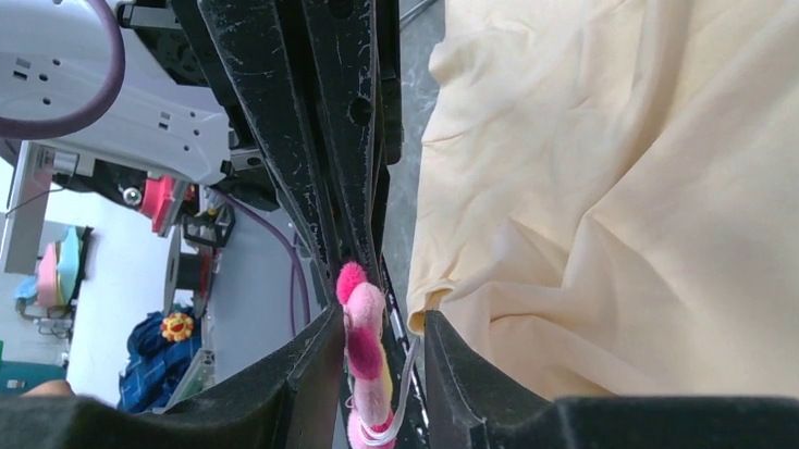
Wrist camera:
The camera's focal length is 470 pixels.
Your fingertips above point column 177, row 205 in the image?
No.
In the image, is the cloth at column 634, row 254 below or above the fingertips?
In the image, the cloth at column 634, row 254 is above the fingertips.
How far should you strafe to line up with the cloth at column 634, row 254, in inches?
Roughly 5.4 in right.
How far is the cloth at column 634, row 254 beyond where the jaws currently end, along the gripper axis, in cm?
It's 9.3 cm.
